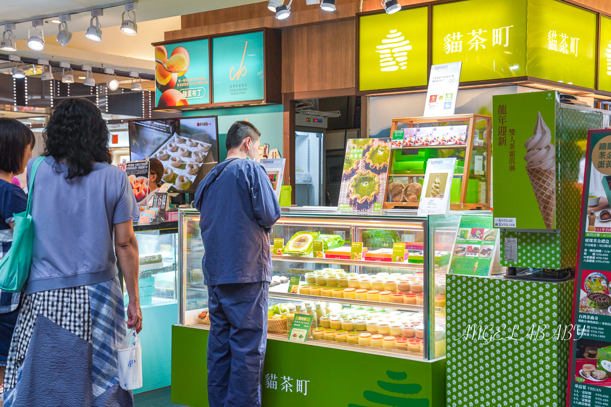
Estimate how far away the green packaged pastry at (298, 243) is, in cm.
403.1
